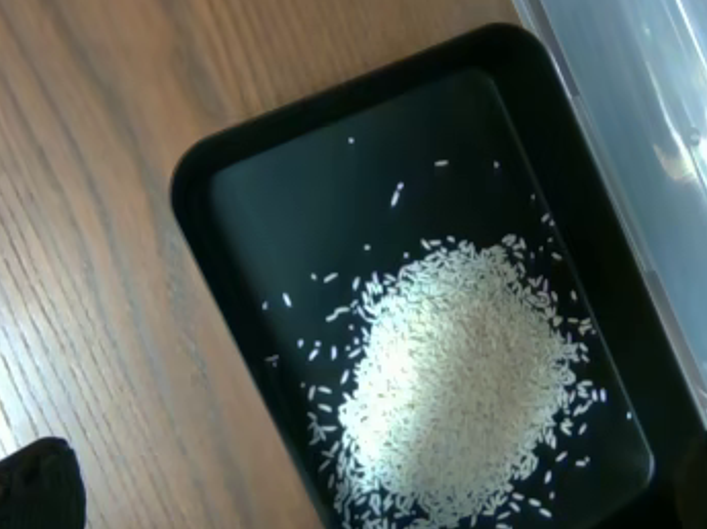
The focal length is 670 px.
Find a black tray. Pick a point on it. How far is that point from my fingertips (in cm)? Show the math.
Where the fingertips would meet: pixel (370, 471), depth ≈ 9.5 cm
Black tray: pixel (285, 183), depth ≈ 31.2 cm
Ahead = object depth − fingertip depth = 31.2 − 9.5 = 21.7 cm
Right of the fingertips ≈ -4.1 cm
Down from the fingertips ≈ -5.8 cm
Distance = √(ahead² + right² + down²) = √(21.7² + (-4.1)² + (-5.8)²) = 22.8 cm
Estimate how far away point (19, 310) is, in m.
0.281
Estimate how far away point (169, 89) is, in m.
0.299
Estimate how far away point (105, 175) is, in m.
0.291
